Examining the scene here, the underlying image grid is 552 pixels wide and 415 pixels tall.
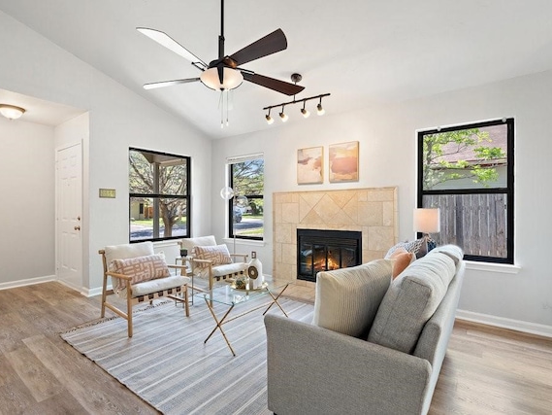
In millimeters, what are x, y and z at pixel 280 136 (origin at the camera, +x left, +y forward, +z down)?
(-74, 4962, -1153)

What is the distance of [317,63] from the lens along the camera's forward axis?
3.36 meters

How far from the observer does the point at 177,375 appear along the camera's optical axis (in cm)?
222

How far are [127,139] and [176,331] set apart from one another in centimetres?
304

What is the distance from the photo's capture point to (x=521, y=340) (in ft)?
9.76

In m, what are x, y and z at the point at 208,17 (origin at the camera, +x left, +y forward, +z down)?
(0.68, 3.00, -1.88)

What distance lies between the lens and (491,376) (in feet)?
7.63

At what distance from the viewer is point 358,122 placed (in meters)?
4.21

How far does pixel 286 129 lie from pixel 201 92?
1.41m

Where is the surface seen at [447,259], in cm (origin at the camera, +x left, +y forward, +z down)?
(-112, 202, 34)

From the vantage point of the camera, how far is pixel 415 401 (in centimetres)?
125

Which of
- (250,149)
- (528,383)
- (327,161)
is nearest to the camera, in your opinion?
(528,383)

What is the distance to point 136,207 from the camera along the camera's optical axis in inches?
191

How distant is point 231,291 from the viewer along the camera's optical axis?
2.93 meters

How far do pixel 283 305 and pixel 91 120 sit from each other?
3.62m

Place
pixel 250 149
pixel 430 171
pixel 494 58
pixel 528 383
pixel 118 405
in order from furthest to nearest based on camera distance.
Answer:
pixel 250 149, pixel 430 171, pixel 494 58, pixel 528 383, pixel 118 405

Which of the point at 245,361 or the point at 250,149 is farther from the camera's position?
the point at 250,149

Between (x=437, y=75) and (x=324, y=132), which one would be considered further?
(x=324, y=132)

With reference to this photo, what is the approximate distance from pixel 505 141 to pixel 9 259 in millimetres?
6788

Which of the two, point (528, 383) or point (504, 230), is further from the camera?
point (504, 230)

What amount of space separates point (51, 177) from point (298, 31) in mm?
4570

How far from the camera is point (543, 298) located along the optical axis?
3.09 m

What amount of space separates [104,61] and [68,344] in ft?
11.4
